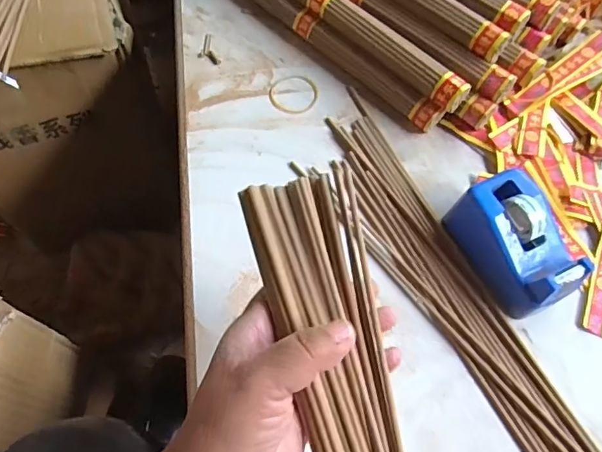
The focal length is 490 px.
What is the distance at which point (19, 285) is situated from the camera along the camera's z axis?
75.4 centimetres

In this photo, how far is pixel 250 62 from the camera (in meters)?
0.475

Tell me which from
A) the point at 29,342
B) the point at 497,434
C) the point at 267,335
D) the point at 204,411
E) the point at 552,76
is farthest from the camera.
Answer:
the point at 552,76

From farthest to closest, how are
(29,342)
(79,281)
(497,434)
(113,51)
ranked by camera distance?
(79,281) → (113,51) → (29,342) → (497,434)

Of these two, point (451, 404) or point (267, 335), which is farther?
point (451, 404)

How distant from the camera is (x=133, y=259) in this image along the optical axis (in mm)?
734

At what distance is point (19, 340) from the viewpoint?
0.378m

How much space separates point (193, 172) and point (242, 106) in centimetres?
8.5

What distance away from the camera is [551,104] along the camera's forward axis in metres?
0.471

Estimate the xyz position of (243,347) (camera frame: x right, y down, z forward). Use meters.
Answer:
(-0.029, 0.060, 0.236)

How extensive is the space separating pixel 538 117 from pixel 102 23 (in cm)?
45.0

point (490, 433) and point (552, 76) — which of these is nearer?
point (490, 433)

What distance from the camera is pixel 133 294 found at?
28.68 inches

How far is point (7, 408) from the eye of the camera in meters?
0.359

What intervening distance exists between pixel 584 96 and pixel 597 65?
28 millimetres

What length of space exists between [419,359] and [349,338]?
154 millimetres

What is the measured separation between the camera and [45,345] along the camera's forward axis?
410 millimetres

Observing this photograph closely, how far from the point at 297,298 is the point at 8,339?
0.263 m

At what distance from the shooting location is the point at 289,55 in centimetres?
48.2

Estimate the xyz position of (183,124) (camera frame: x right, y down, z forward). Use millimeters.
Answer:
(-107, -91, 438)

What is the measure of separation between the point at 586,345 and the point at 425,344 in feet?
0.400

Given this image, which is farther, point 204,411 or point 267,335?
point 267,335

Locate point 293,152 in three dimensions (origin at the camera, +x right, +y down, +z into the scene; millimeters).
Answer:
(-8, -64, 435)
